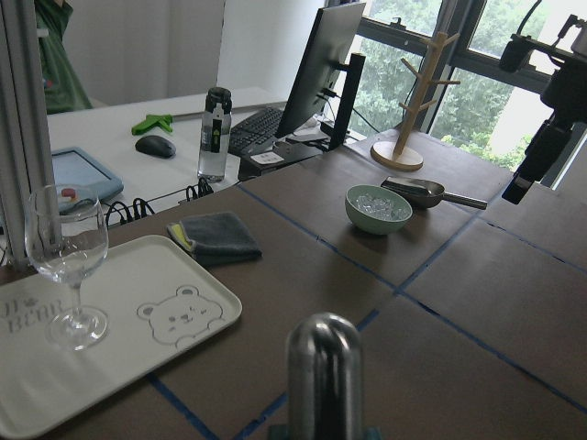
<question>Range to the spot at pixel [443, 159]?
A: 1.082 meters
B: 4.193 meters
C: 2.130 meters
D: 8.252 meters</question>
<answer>A</answer>
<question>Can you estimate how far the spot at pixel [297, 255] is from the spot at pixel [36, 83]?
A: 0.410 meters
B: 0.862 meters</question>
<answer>A</answer>
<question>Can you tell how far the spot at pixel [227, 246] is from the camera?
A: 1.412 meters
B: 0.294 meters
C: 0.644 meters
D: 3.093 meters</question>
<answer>C</answer>
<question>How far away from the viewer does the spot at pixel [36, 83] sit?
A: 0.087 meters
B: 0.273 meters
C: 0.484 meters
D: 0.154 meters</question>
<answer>C</answer>
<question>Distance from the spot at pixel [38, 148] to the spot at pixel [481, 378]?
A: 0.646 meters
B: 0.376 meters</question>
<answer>A</answer>
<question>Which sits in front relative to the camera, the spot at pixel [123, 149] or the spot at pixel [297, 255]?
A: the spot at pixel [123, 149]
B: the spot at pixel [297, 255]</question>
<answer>B</answer>
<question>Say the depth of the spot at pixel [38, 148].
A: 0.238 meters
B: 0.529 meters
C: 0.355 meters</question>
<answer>B</answer>
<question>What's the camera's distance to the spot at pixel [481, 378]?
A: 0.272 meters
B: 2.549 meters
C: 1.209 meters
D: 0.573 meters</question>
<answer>D</answer>
